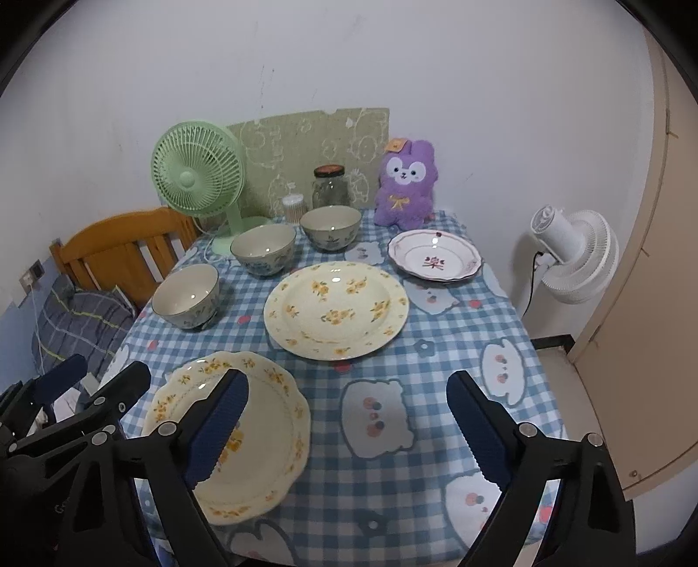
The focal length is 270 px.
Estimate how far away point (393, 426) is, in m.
0.272
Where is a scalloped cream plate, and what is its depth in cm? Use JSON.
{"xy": [262, 459], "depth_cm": 23.8}
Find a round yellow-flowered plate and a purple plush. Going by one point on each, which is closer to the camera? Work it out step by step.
Round yellow-flowered plate: pixel (330, 309), depth ≈ 41.0 cm
Purple plush: pixel (408, 172), depth ≈ 53.8 cm
Comparison: 41.0 < 53.8
Closer: round yellow-flowered plate
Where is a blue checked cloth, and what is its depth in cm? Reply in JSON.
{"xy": [415, 499], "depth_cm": 20.6}
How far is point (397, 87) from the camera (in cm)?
47.5
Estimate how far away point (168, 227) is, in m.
0.673
